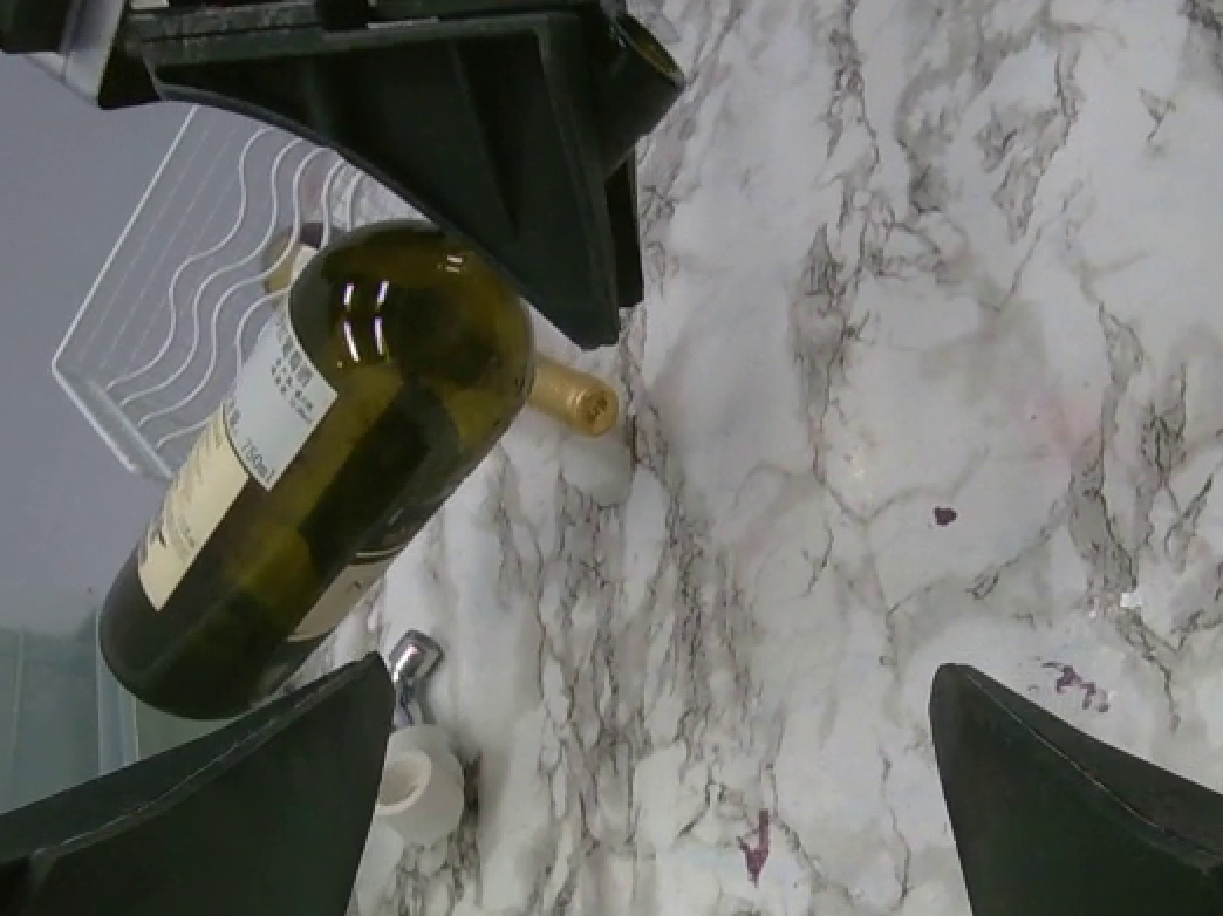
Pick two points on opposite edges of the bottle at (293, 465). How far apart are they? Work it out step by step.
Actual size: about 6.8 cm
Endpoints: (220, 407), (399, 550)
Apparent size = sqrt((399 - 220)^2 + (550 - 407)^2) = 229 px
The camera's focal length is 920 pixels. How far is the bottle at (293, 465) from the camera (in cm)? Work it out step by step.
Distance = focal length * actual size / apparent size = 920 * 6.8 / 229 = 27.3 cm
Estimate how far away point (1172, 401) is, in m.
0.32
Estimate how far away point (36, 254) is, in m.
0.63
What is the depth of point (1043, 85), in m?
0.39
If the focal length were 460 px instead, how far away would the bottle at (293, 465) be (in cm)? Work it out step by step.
Distance = focal length * actual size / apparent size = 460 * 6.8 / 229 = 13.7 cm
